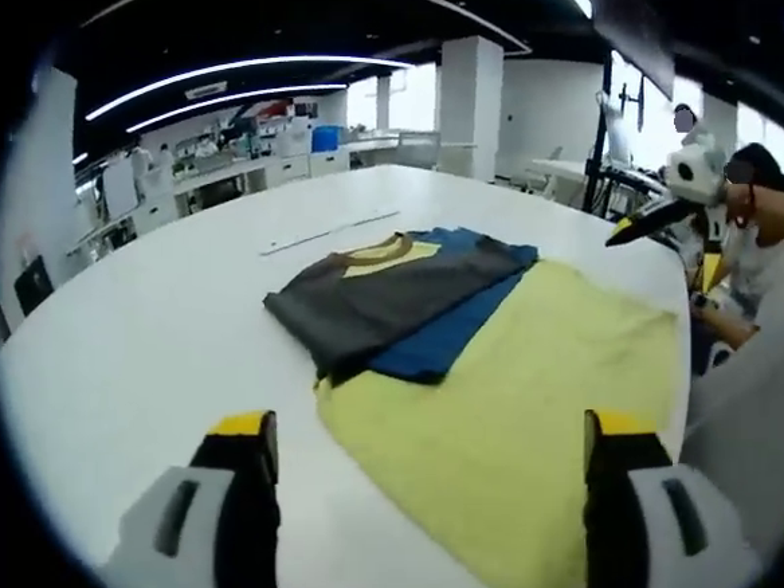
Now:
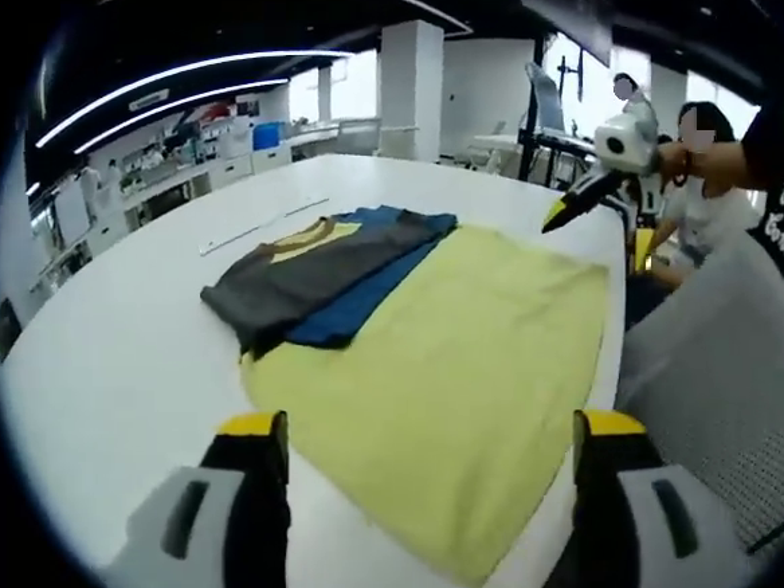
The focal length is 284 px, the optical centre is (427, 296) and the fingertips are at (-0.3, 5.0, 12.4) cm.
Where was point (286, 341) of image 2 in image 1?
[369, 370]
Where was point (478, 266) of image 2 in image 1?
[561, 306]
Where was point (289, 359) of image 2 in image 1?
[374, 390]
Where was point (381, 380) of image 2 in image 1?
[476, 424]
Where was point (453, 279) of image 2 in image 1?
[540, 318]
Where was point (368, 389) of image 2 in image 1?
[462, 433]
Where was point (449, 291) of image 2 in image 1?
[537, 332]
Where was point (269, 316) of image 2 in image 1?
[348, 338]
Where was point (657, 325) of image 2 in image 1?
[721, 379]
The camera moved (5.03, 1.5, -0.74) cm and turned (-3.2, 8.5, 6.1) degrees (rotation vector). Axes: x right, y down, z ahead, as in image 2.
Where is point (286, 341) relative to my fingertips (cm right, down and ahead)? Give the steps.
Same point in image 1: (369, 370)
Lens distortion: too large to triangulate
Depth ≈ 23.1 cm
Right of the camera ≈ -12.6 cm
Down from the camera ≈ 4.0 cm
From the fingertips = (right, down, depth) − fingertips = (-12.6, 4.0, 23.1) − (-0.3, 5.0, 12.4) = (-12.3, -1.0, 10.7) cm
If I closed now, would that point be between the fingertips? no
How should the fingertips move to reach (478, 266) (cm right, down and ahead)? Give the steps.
Same point in image 1: (561, 306)
Lens distortion: too large to triangulate
Depth ≈ 34.1 cm
Right of the camera ≈ 6.3 cm
Down from the camera ≈ -3.7 cm
From the fingertips = (right, down, depth) − fingertips = (6.3, -3.7, 34.1) − (-0.3, 5.0, 12.4) = (6.6, -8.7, 21.7) cm
If I closed now, would that point be between the fingertips? no
